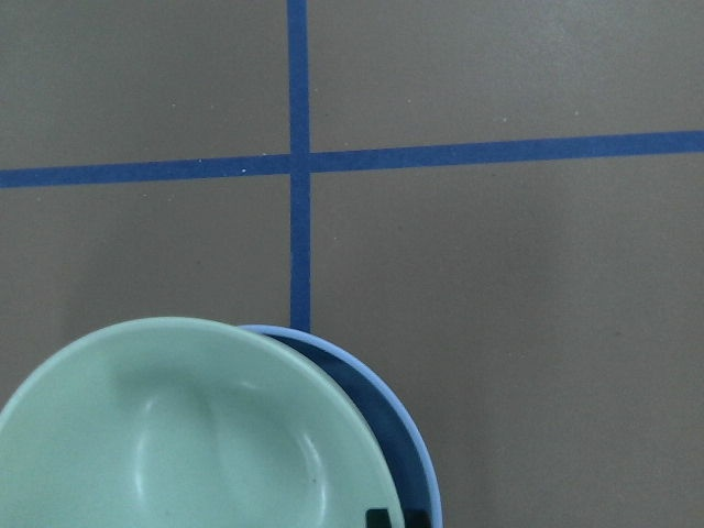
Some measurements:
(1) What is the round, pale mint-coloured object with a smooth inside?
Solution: It is a bowl.
(2) Is the green bowl located at (186,441) in excess of 10 inches from the lens? Write 1 for yes and 0 for no.
Solution: 0
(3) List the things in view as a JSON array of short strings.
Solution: ["pale green bowl", "blue bowl", "grey-brown surface", "blue crossing lines"]
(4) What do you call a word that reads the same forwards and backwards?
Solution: A palindrome
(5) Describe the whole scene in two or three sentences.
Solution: Two round bowls, one pale green and one blue, sit together on a flat grey-brown surface, with the green one overlapping the blue one. Blue lines cross on the surface behind them.
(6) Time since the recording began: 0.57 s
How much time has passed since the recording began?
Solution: 0.57 s
